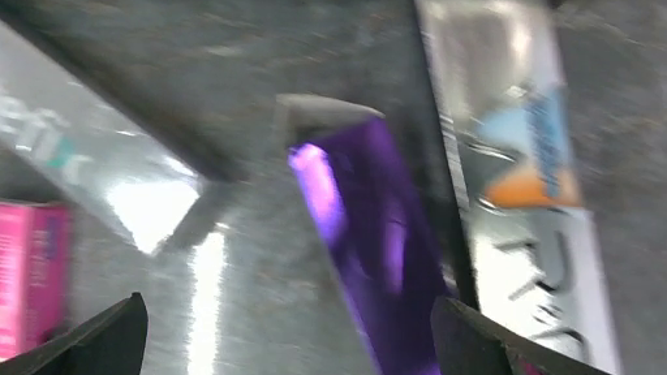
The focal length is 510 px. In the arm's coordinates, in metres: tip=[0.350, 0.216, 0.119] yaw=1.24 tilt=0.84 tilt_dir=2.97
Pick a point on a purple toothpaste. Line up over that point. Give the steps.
Purple toothpaste: at (382, 279)
Spot straight below the gripper: (327, 274)
Offset right in the image ≈ 0.027 m
Offset up in the image ≈ 0.003 m
Image right, in the arm's axes = (cos(yaw), sin(yaw)) = (cos(1.24), sin(1.24)) = (0.325, 0.946)
Image up, in the arm's axes = (-sin(yaw), cos(yaw)) = (-0.946, 0.325)
Move = offset right × image right + offset up × image up = 0.027 × (0.325, 0.946) + 0.003 × (-0.946, 0.325) = (0.006, 0.027) m
Target = tip + move = (0.350, 0.216) + (0.006, 0.027) = (0.356, 0.243) m
Distance to move = √(0.006² + 0.027²) = 0.028 m
Lined up before moving (within 0.02 m)? 0.028 ≥ 0.02, so no
